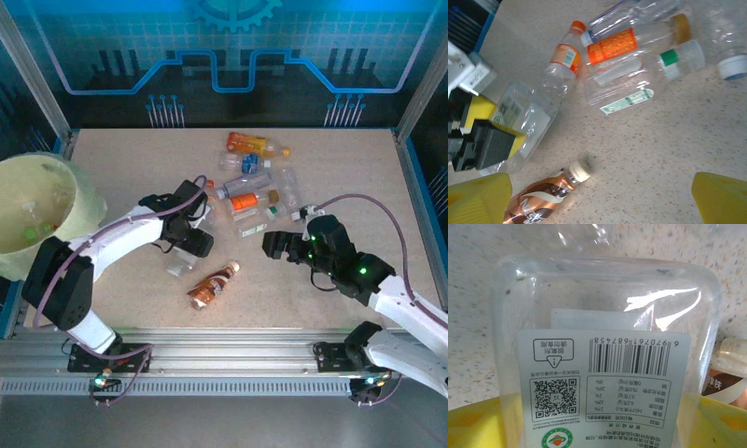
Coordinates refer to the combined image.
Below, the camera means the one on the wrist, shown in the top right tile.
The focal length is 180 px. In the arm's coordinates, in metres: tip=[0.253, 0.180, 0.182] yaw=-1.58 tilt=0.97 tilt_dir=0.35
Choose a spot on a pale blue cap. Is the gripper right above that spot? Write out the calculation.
Pale blue cap: pixel (733, 67)
Where the gripper would land: (662, 189)
Gap right in the picture ≈ 0.105 m
Gap up in the picture ≈ 0.130 m
Picture right, in the arm's axes = (cos(yaw), sin(yaw)) = (cos(-1.58), sin(-1.58)) = (-0.009, -1.000)
Picture up, in the arm's axes = (-sin(yaw), cos(yaw)) = (1.000, -0.009)
Move = gap right × picture right + gap up × picture up = 0.105 × (-0.009, -1.000) + 0.130 × (1.000, -0.009) = (0.129, -0.106) m
Target = tip + move = (0.253, 0.180) + (0.129, -0.106) = (0.382, 0.074) m
Distance to move = √(0.129² + (-0.106)²) = 0.167 m
Lined up (within 0.02 m)? 0.167 ≥ 0.02, so no
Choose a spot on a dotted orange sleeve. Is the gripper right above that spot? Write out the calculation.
Dotted orange sleeve: pixel (611, 46)
Where the gripper would land: (662, 189)
Gap right in the picture ≈ -0.033 m
Gap up in the picture ≈ 0.197 m
Picture right, in the arm's axes = (cos(yaw), sin(yaw)) = (cos(-1.58), sin(-1.58)) = (-0.009, -1.000)
Picture up, in the arm's axes = (-sin(yaw), cos(yaw)) = (1.000, -0.009)
Move = gap right × picture right + gap up × picture up = -0.033 × (-0.009, -1.000) + 0.197 × (1.000, -0.009) = (0.197, 0.031) m
Target = tip + move = (0.253, 0.180) + (0.197, 0.031) = (0.450, 0.211) m
Distance to move = √(0.197² + 0.031²) = 0.199 m
Lined up (within 0.02 m)? 0.199 ≥ 0.02, so no
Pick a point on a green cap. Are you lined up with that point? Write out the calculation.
Green cap: pixel (668, 57)
Where the gripper would land: (662, 189)
Gap right in the picture ≈ 0.040 m
Gap up in the picture ≈ 0.157 m
Picture right, in the arm's axes = (cos(yaw), sin(yaw)) = (cos(-1.58), sin(-1.58)) = (-0.009, -1.000)
Picture up, in the arm's axes = (-sin(yaw), cos(yaw)) = (1.000, -0.009)
Move = gap right × picture right + gap up × picture up = 0.040 × (-0.009, -1.000) + 0.157 × (1.000, -0.009) = (0.157, -0.041) m
Target = tip + move = (0.253, 0.180) + (0.157, -0.041) = (0.410, 0.139) m
Distance to move = √(0.157² + (-0.041)²) = 0.162 m
Lined up (within 0.02 m)? 0.162 ≥ 0.02, so no
